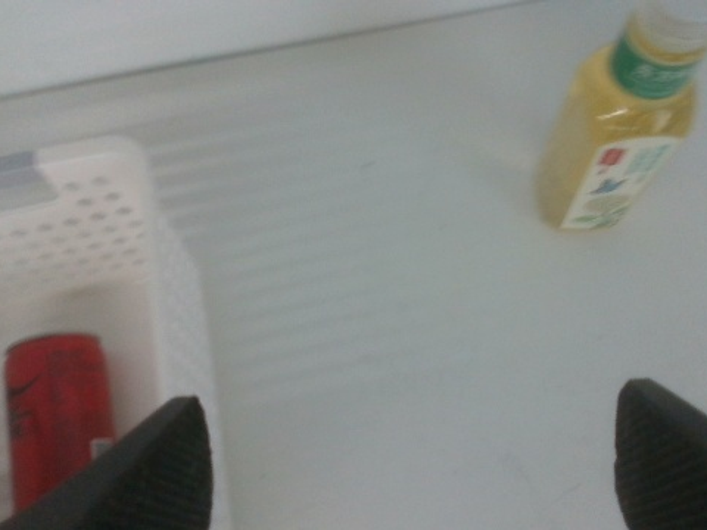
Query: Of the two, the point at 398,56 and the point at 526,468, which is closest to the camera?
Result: The point at 526,468
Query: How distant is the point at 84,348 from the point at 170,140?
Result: Roughly 18.9 cm
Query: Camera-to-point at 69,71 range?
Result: Roughly 52.5 cm
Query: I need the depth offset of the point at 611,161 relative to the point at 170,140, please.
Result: Roughly -16.4 cm
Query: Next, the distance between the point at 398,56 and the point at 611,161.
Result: Roughly 23.3 cm
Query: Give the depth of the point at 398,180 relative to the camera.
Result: Roughly 49.2 cm
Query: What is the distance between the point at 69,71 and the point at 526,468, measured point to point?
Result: Roughly 43.8 cm
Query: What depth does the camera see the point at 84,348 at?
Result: Roughly 40.4 cm
